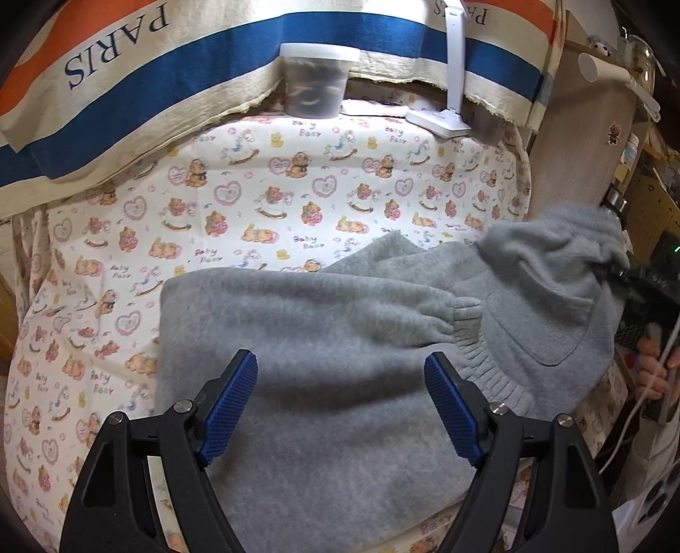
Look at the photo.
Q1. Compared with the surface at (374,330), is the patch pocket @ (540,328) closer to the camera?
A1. no

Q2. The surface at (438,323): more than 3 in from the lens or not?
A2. yes

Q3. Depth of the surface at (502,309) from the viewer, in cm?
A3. 24.7 cm

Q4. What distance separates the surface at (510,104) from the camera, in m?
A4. 0.273 m

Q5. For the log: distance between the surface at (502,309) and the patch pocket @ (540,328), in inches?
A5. 2.3 in

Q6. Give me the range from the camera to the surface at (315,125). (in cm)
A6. 28.9 cm

